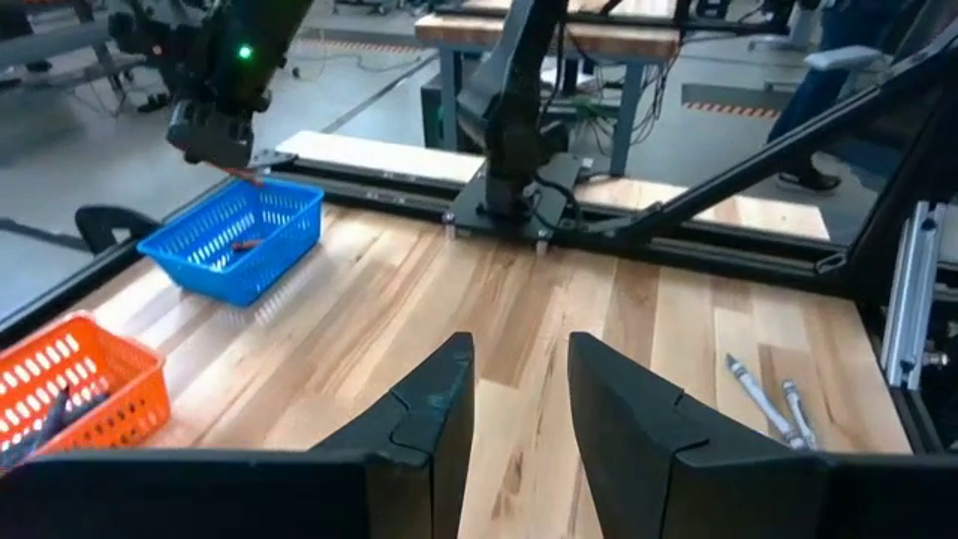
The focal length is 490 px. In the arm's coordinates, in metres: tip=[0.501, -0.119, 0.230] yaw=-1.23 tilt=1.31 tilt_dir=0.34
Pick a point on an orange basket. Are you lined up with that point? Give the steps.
Orange basket: at (75, 357)
Where the gripper would land if lowered straight down: below the picture
Offset right in the picture ≈ -0.334 m
Offset up in the picture ≈ 0.195 m
Picture right, in the arm's axes = (cos(yaw), sin(yaw)) = (cos(-1.23), sin(-1.23)) = (0.334, -0.942)
Picture up, in the arm's axes = (-sin(yaw), cos(yaw)) = (0.942, 0.334)
Move = offset right × picture right + offset up × picture up = -0.334 × (0.334, -0.942) + 0.195 × (0.942, 0.334) = (0.072, 0.380) m
Goal = tip + move = (0.501, -0.119) + (0.072, 0.380) = (0.573, 0.261) m
Length of the move = √(0.072² + 0.380²) = 0.387 m
Lined up (within 0.02 m)? 0.387 ≥ 0.02, so no
